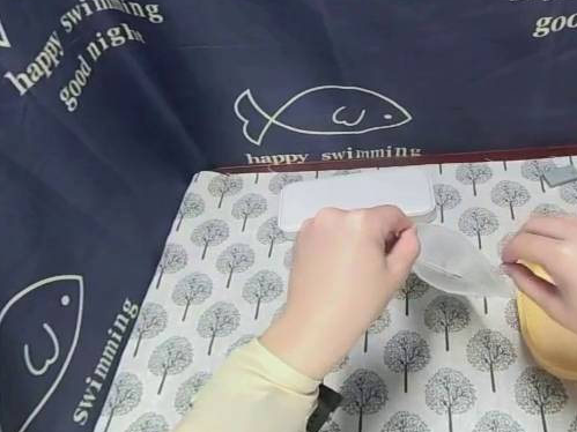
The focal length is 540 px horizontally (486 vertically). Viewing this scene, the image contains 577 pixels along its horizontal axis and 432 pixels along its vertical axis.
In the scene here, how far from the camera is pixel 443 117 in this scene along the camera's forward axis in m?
0.665

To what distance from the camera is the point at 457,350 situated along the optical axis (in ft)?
1.882

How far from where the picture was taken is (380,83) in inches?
25.15

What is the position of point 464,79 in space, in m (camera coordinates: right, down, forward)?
(0.203, -0.176, 0.597)

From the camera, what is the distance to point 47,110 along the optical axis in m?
0.604

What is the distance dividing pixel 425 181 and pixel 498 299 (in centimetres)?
20.2

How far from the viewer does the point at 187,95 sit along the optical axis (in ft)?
2.414

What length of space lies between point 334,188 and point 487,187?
0.682ft

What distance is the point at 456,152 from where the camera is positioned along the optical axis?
71.4cm

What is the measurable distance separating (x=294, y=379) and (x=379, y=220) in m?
0.124

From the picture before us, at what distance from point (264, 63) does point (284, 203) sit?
0.695ft

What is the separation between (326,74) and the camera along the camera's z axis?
0.649m

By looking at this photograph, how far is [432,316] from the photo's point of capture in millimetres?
606

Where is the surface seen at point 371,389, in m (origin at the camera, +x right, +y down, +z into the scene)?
(0.087, 0.196, 0.582)

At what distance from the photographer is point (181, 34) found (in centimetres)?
64.3

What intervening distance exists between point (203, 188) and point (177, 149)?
0.233 feet

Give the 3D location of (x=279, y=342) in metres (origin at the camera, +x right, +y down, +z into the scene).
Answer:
(-0.004, 0.091, 0.383)

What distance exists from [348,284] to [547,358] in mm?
284
